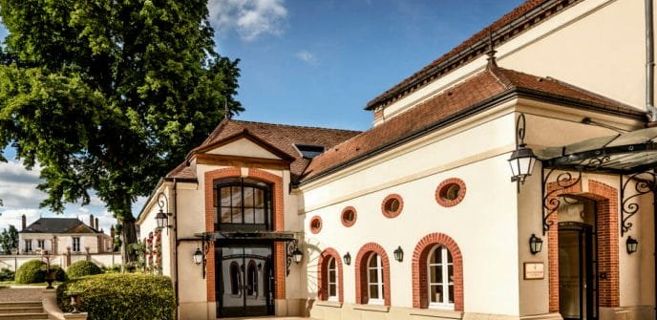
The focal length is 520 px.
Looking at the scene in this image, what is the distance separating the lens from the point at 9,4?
1845 cm

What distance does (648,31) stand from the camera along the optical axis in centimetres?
1189

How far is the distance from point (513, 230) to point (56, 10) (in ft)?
55.7

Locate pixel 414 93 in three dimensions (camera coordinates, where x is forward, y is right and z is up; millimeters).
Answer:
(18074, 2953, 2314)

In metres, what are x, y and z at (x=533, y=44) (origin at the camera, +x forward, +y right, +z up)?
(14.46, 5.54, 3.15)

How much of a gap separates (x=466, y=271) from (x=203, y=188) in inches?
341

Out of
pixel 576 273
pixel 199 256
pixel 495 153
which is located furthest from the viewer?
pixel 199 256

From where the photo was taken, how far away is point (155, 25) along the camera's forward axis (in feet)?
61.7

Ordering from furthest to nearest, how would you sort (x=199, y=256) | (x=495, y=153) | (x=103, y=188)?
1. (x=103, y=188)
2. (x=199, y=256)
3. (x=495, y=153)

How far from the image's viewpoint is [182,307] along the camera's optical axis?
49.6 ft

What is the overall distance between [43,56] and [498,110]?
1707 cm

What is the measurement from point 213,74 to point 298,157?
542 cm

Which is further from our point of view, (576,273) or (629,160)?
(576,273)

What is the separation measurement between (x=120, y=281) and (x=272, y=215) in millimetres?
5405

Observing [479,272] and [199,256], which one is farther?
[199,256]

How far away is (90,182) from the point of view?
20.4m

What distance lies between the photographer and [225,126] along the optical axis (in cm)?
1837

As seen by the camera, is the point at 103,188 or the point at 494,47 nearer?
the point at 494,47

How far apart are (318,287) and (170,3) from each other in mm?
11859

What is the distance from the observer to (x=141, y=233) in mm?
22799

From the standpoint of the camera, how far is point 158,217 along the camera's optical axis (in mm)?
15225

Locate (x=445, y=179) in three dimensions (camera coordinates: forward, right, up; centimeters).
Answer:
(1148, 253, -42)

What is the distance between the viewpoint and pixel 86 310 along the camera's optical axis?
12.6 m
